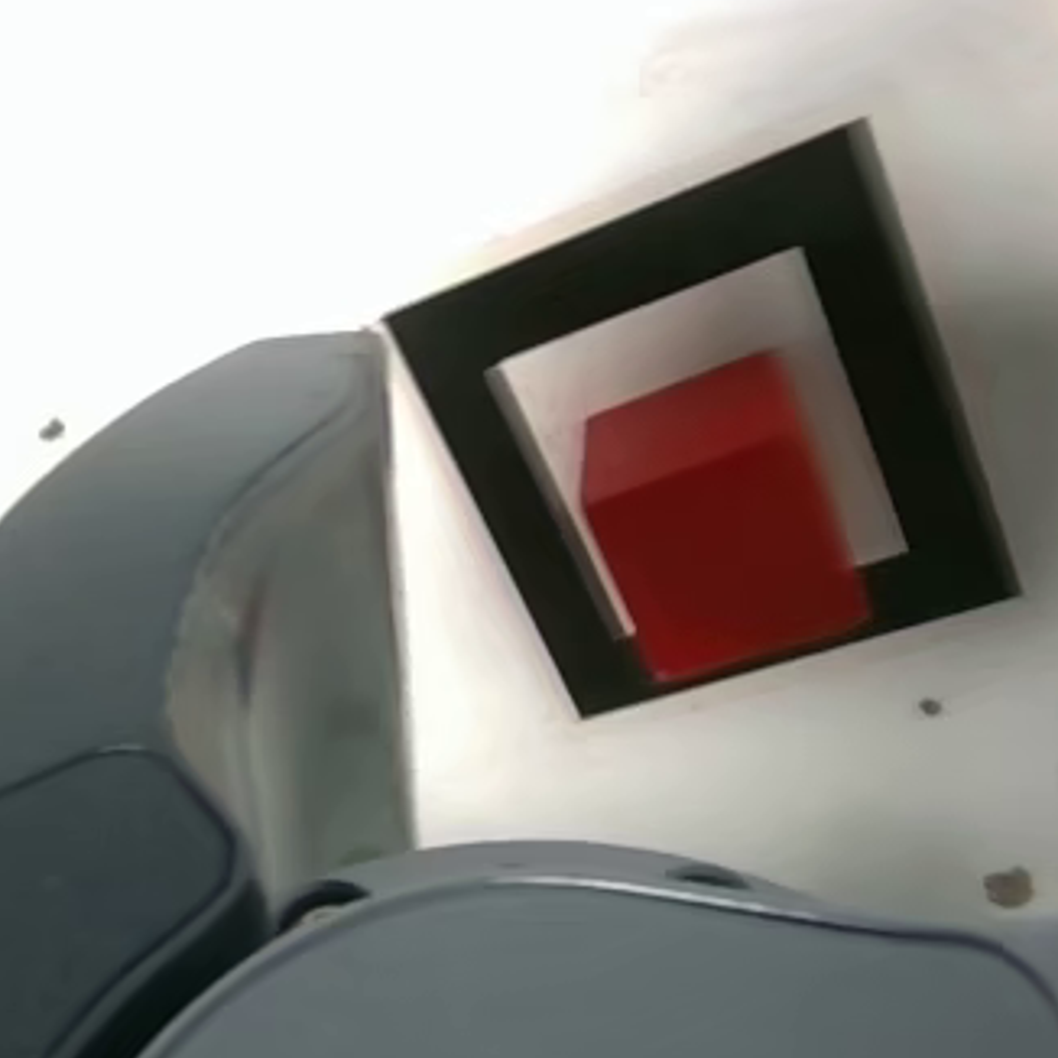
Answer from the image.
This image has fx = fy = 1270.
Is the red cube at (x=722, y=543) too wide for fingers limited to a 0.016 meters opening?
yes
Horizontally speaking, does the red cube at (x=722, y=543) need to move left or right to be in the middle of the image?
left
